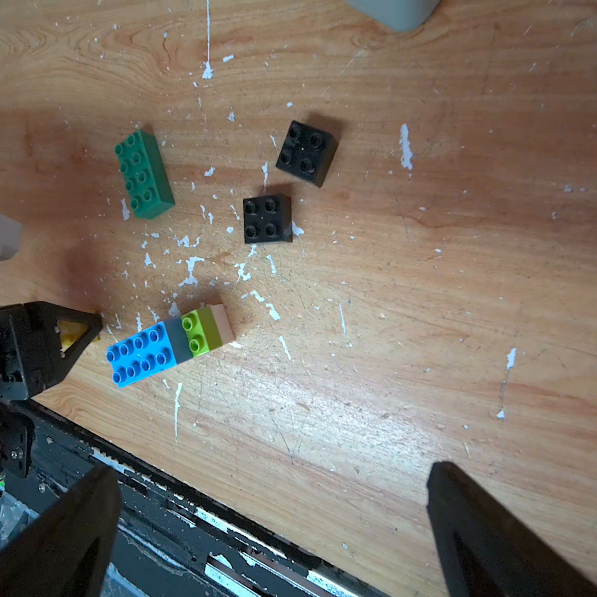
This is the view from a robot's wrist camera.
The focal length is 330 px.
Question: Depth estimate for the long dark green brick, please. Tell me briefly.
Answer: Around 28.5 cm.

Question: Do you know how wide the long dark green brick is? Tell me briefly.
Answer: 3.6 cm, roughly.

